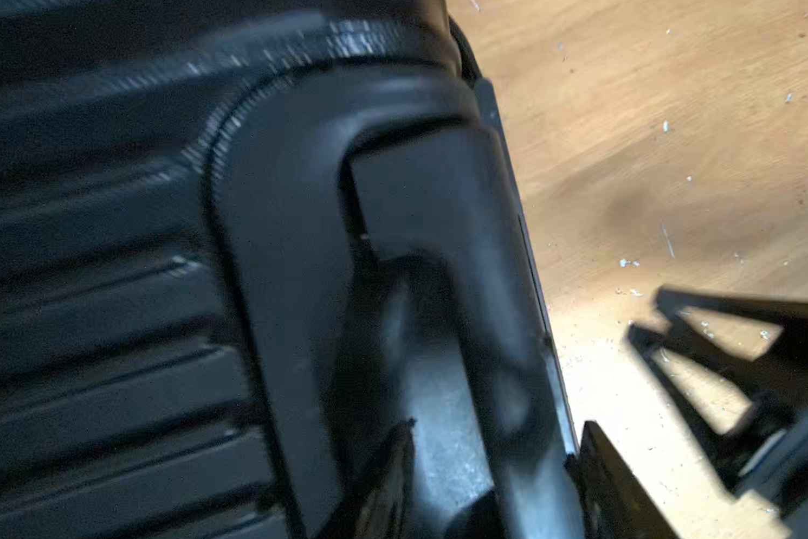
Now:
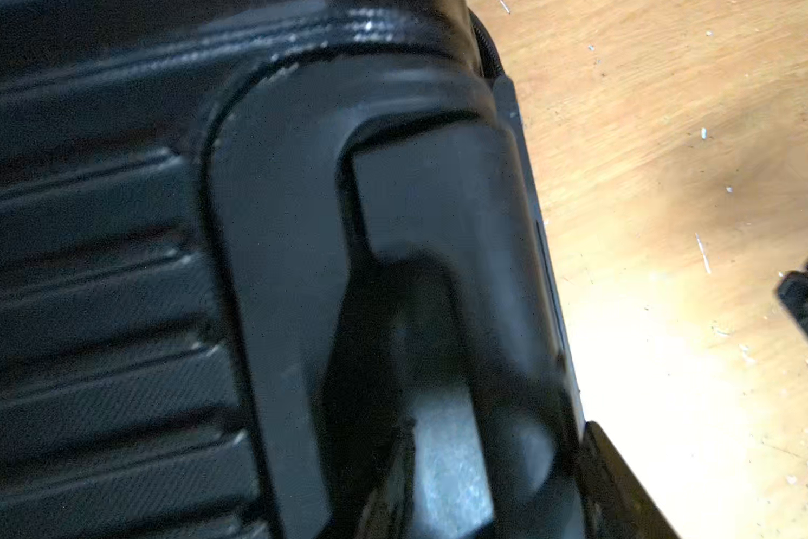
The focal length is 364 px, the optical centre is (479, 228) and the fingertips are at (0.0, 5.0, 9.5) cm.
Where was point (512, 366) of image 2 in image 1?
[506, 348]
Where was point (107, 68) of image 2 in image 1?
[111, 85]
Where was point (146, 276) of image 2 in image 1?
[154, 283]
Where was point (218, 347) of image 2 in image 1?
[228, 347]
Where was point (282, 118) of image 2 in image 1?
[282, 128]
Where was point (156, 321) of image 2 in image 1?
[164, 326]
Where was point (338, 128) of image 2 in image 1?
[336, 136]
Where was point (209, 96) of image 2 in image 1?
[210, 107]
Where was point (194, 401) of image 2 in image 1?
[207, 400]
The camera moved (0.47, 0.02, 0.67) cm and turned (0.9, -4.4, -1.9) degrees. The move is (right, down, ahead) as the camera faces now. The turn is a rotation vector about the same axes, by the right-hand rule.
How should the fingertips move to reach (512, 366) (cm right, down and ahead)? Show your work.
Same point in image 1: (506, 348)
Lens distortion: small, but non-square pixels can throw off triangulation
Depth by eye ≈ 8.6 cm
Right of the camera ≈ 0.8 cm
Down from the camera ≈ 3.0 cm
Offset = (right, down, depth) - fingertips = (0.8, 3.0, 8.6) - (0.0, 5.0, 9.5) = (0.8, -2.0, -0.9) cm
Between the fingers? no
